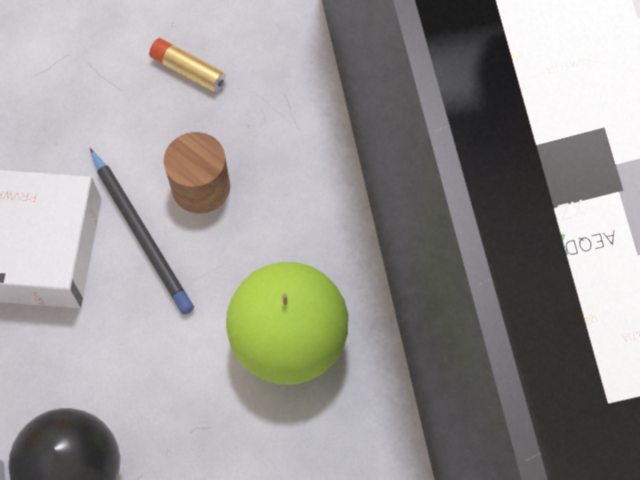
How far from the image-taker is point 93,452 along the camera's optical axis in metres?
0.551

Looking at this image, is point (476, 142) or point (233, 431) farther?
point (476, 142)

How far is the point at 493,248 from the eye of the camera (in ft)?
2.118

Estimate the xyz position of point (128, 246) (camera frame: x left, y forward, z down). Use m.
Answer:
(0.114, 0.652, 0.004)

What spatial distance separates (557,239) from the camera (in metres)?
0.648

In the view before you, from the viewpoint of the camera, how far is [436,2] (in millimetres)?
718

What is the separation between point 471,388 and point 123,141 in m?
0.328

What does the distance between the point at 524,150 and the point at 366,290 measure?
0.134 meters

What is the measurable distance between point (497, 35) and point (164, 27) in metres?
0.216

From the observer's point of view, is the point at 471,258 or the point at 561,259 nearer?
the point at 471,258

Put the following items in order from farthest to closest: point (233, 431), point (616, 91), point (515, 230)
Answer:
point (515, 230) → point (233, 431) → point (616, 91)

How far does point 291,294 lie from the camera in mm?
572

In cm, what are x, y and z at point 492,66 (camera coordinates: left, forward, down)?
(-11.0, 69.7, -11.0)

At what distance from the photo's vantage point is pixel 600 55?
19.16 inches

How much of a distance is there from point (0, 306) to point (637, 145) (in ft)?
1.212

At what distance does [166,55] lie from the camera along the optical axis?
27.21 inches

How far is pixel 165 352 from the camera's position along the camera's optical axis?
624 millimetres

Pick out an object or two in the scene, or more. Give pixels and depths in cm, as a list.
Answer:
- ball (65, 448): 54.5 cm
- pen (143, 236): 64.5 cm
